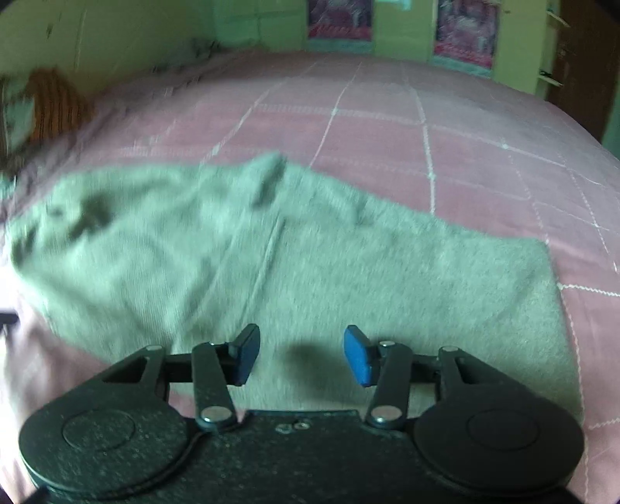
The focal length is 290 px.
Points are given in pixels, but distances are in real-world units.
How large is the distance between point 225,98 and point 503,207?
0.623 m

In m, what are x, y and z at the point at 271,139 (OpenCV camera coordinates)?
(-0.053, -0.192, 0.411)

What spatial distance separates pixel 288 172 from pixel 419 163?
186 millimetres

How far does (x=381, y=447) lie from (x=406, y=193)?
0.306 meters

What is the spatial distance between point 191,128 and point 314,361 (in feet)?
1.648

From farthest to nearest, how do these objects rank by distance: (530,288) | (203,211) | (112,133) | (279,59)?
(279,59), (112,133), (203,211), (530,288)

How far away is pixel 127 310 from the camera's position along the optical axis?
0.670ft

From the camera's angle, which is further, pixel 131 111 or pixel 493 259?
pixel 131 111

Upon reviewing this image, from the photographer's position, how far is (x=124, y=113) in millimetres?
603

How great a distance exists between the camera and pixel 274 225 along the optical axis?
0.261m

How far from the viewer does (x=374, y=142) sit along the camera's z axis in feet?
1.295

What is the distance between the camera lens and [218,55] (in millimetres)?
988

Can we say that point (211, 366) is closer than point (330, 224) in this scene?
Yes

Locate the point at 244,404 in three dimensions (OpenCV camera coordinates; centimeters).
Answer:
(-3.7, 8.6, 15.7)

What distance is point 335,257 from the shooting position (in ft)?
0.769

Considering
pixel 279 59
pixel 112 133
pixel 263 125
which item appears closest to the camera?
pixel 263 125

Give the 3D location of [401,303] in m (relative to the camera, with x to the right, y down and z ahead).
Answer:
(0.071, 0.029, 0.203)

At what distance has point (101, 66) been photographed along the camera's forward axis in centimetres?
71.4

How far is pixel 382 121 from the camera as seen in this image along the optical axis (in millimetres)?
446

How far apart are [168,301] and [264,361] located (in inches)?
3.73

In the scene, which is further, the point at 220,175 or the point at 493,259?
the point at 220,175

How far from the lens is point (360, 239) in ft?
0.814

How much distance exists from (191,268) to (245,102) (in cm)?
48.3
